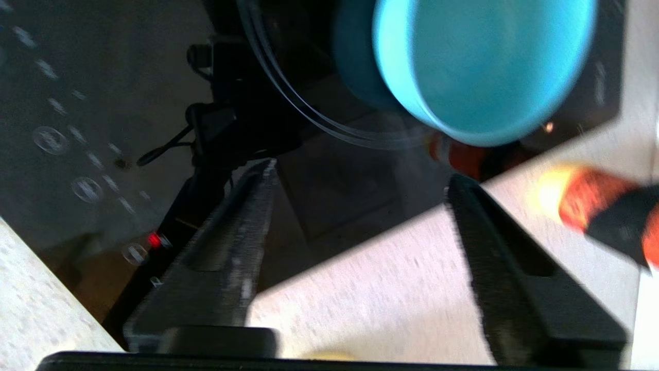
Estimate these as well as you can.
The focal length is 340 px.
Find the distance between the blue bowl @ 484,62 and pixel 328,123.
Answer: 4 inches or so.
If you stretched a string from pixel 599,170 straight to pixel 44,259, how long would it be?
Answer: I get 16 inches.
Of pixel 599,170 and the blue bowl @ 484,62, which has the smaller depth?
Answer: The blue bowl @ 484,62 sits closer.
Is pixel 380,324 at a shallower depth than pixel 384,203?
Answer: No.
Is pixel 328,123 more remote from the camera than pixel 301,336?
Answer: No.
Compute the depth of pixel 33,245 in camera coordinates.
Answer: I'd say 7 inches.
